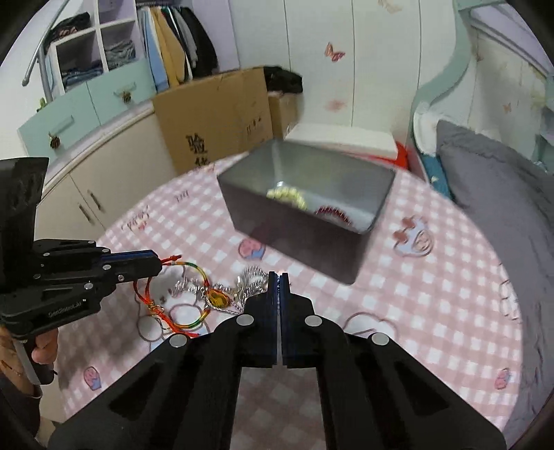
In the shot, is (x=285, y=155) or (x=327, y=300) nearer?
(x=327, y=300)

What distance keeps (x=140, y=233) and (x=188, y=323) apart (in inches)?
6.21

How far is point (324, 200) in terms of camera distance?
0.25 m

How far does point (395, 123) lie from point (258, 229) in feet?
4.36

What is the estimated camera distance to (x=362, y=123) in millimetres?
1175

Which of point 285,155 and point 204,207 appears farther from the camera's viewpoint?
point 204,207

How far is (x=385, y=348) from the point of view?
59 millimetres

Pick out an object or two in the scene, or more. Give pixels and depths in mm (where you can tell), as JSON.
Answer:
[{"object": "metal tin", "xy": [312, 239], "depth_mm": 160}, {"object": "red cord", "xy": [152, 305]}]

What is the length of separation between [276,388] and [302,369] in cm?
2.3

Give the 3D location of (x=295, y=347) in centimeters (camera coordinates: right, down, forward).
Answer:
(0.7, 4.3, 6.8)

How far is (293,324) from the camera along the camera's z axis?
8.0 cm

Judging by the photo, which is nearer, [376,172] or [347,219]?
[376,172]

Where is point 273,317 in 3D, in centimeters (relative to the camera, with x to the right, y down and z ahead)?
(-0.1, 3.9, 8.4)

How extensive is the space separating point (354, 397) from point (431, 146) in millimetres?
1194

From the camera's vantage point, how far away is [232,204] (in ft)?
0.66

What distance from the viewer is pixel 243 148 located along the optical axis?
2.677ft

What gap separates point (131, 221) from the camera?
27.0 centimetres

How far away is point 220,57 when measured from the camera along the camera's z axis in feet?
3.40
